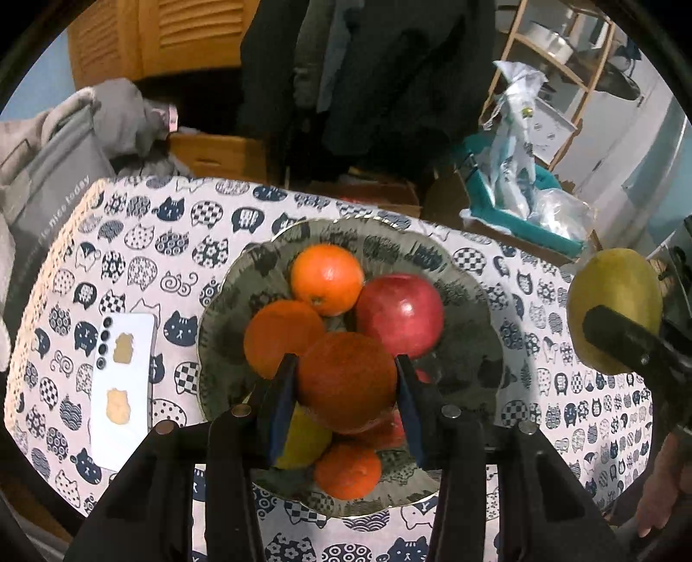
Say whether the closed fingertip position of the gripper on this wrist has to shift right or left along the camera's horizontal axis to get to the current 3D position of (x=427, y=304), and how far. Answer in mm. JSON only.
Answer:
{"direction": "right", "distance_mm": 60}

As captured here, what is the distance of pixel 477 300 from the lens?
0.22 m

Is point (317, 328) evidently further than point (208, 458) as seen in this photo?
Yes

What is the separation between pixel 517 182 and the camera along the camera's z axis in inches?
17.25

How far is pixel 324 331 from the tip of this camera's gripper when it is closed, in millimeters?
68

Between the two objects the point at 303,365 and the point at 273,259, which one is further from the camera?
the point at 273,259

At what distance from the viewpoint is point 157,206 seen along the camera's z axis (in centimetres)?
25.4

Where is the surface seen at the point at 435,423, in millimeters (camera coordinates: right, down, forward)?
(29, 41, 73)

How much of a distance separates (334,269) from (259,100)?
1.367 feet

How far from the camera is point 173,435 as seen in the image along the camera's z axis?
0.06 meters

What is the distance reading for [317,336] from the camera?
7.38 inches

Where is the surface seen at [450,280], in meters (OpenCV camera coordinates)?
(0.112, -0.011, 0.264)

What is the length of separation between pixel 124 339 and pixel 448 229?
1.248 ft

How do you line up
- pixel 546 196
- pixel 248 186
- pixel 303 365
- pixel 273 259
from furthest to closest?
1. pixel 546 196
2. pixel 248 186
3. pixel 273 259
4. pixel 303 365

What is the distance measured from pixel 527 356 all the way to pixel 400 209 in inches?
19.21

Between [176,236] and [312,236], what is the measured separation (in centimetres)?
15.5

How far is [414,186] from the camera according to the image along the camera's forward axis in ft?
2.20

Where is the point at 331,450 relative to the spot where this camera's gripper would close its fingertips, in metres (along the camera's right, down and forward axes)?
(-0.008, 0.071, 0.023)

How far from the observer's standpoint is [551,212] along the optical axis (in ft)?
1.43

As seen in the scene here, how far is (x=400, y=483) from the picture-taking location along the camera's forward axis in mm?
178

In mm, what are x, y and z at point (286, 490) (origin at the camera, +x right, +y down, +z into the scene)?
(-39, 135, 141)

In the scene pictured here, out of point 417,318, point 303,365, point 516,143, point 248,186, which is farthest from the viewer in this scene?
point 516,143

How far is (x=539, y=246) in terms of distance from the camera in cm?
44.4

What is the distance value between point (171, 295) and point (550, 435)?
1.515 feet

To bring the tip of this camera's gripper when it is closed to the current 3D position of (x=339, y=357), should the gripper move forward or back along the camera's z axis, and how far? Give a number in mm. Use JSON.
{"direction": "back", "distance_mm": 31}

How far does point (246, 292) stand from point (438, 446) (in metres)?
0.22

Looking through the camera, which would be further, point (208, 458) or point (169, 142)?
point (169, 142)
